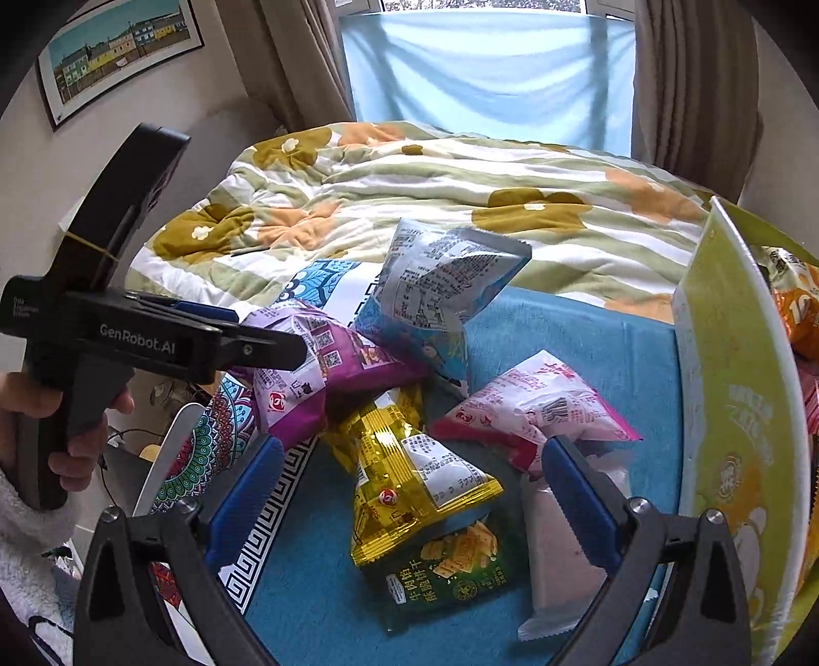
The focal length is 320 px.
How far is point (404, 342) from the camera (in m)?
0.202
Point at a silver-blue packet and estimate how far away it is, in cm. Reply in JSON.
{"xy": [434, 292], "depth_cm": 19.0}
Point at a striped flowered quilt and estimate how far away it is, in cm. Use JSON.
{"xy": [460, 179], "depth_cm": 70.9}
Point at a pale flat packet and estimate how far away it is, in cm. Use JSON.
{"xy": [558, 558], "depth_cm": 12.3}
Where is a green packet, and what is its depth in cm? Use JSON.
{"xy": [450, 568], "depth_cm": 14.8}
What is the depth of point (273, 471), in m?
0.098
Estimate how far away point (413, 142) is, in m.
0.852
